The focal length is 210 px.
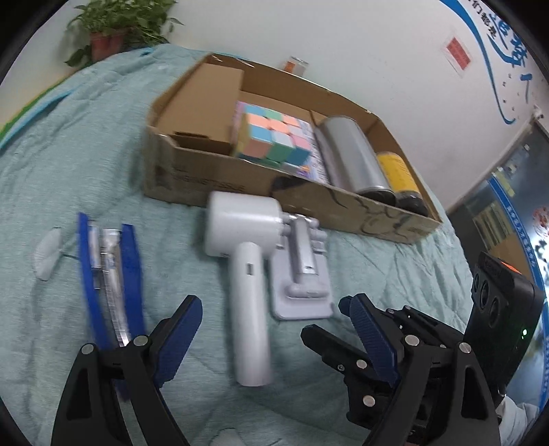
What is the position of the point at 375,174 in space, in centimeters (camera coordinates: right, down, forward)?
(11.8, -7.4, 22.0)

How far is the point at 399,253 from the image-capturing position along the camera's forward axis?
30.4 centimetres

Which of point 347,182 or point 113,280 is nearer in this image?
point 113,280

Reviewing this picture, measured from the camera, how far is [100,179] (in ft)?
0.543

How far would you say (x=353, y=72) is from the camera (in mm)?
732

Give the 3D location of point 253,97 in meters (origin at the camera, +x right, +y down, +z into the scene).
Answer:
(-0.048, -0.315, 0.395)

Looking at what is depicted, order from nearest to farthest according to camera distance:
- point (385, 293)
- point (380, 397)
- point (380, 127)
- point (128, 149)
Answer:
1. point (380, 397)
2. point (128, 149)
3. point (385, 293)
4. point (380, 127)

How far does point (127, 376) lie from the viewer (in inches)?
1.87

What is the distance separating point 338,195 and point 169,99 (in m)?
0.221

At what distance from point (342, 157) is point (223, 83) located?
0.207 meters

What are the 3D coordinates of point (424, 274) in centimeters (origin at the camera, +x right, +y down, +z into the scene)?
(26.3, 6.4, 30.0)

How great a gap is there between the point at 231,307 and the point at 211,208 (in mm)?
78

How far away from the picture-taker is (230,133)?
0.609 feet

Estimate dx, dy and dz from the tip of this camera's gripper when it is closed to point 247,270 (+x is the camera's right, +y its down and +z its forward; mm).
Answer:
(-20, -10, 27)

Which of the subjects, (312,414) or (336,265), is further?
(336,265)

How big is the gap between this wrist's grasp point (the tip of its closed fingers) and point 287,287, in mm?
56

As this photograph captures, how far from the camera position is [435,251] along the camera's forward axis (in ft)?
1.127

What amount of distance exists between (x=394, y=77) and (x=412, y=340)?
1.245m

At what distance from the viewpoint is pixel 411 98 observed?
2.722 ft

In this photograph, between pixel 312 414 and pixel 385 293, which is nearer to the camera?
pixel 312 414

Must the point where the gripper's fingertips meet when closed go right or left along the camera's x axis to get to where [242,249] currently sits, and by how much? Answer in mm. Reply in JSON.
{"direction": "left", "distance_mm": 25}

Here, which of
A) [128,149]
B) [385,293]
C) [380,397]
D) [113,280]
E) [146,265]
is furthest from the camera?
[385,293]

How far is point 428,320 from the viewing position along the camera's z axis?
0.489 feet

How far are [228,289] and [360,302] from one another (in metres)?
0.112

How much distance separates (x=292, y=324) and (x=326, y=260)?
8.8 cm

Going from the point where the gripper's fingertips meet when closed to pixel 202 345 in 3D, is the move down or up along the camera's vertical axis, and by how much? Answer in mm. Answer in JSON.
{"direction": "down", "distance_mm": 49}

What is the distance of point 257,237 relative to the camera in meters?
0.168
